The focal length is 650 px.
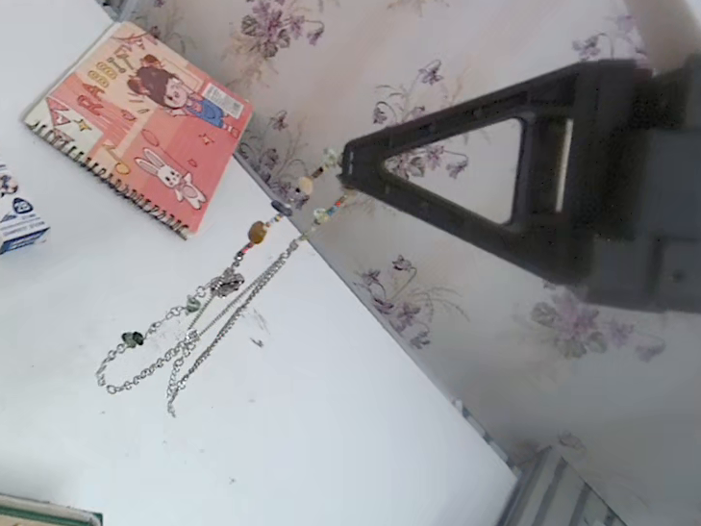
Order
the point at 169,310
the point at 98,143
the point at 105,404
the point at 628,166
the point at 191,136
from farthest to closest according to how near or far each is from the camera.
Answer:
the point at 191,136 → the point at 98,143 → the point at 169,310 → the point at 105,404 → the point at 628,166

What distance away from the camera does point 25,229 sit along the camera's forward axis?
1.487 feet

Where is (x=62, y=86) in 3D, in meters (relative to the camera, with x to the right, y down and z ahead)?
(-0.283, -0.168, 0.598)

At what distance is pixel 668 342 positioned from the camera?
0.728 m

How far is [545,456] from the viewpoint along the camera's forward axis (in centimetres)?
77.4

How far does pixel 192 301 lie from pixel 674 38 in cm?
39.6

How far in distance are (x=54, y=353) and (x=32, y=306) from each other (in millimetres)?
39

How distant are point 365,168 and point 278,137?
23.25 inches

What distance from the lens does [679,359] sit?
2.393 ft

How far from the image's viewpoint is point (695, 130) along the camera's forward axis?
20.6cm

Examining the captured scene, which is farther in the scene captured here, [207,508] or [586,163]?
[207,508]

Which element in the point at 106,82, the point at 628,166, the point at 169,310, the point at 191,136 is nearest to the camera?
the point at 628,166

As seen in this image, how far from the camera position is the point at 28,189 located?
49.9 cm

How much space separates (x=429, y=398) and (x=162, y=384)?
30.6 cm

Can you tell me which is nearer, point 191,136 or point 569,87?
point 569,87

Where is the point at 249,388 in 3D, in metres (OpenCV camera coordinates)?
(-0.084, 0.097, 0.540)

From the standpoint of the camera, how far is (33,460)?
1.222 feet

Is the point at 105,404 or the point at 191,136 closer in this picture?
the point at 105,404

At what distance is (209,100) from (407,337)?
0.350m

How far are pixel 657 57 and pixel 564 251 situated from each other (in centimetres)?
7.0

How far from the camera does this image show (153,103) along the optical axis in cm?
68.9

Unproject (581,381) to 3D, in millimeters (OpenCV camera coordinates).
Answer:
(211, 109, 767)

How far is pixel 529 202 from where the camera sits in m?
0.243
